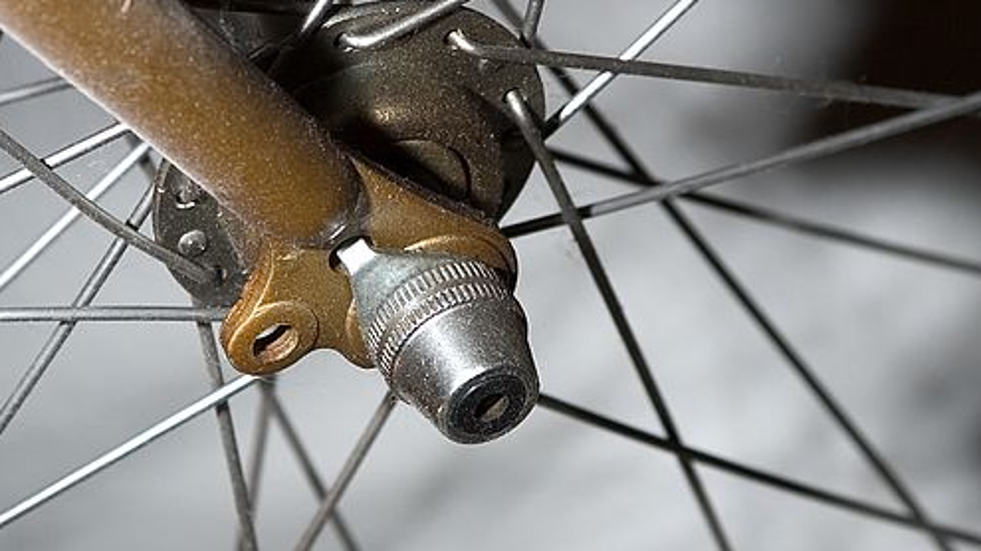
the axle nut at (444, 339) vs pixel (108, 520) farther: pixel (108, 520)
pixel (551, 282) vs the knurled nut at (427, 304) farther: pixel (551, 282)
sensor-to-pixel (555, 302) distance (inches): 22.4
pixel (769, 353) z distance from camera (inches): 22.5
